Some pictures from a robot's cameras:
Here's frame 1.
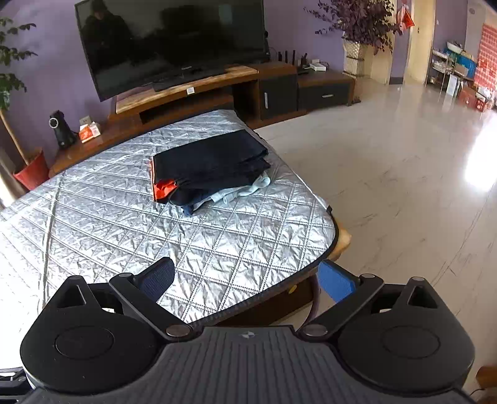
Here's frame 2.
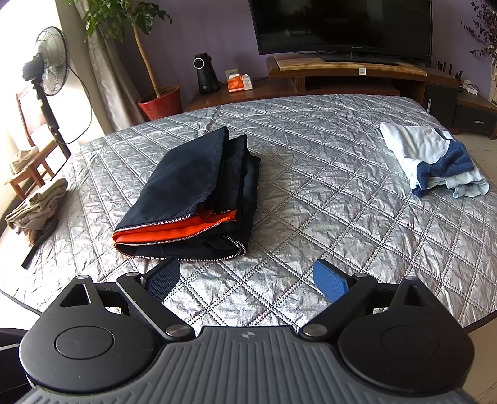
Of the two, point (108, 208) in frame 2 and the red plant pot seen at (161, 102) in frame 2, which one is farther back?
the red plant pot seen at (161, 102) in frame 2
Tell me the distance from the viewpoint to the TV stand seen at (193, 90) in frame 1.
approximately 1036mm
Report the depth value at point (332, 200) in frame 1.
approximately 950mm
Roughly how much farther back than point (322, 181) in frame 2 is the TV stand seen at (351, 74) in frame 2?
approximately 511mm
